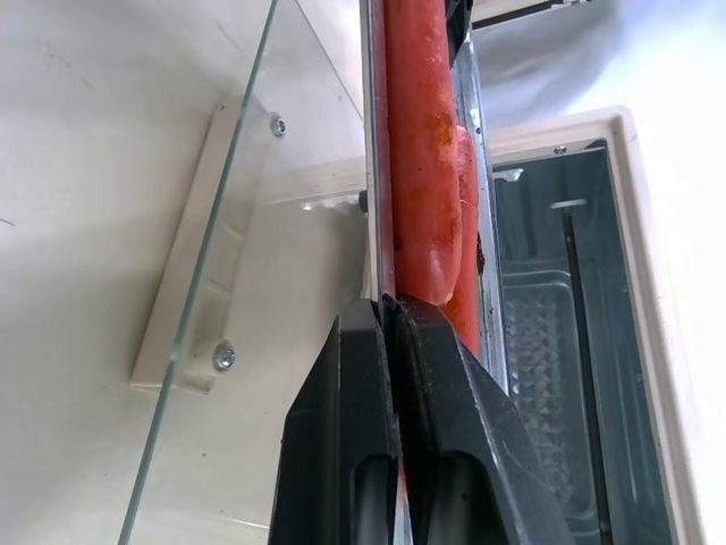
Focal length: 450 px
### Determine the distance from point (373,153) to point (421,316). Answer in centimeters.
4.0 cm

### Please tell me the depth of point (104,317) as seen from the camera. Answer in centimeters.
16.7 cm

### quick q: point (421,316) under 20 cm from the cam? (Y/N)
Y

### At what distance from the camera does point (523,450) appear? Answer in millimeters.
61 mm

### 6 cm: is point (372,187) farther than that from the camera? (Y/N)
Y

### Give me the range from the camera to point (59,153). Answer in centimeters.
15.9 cm

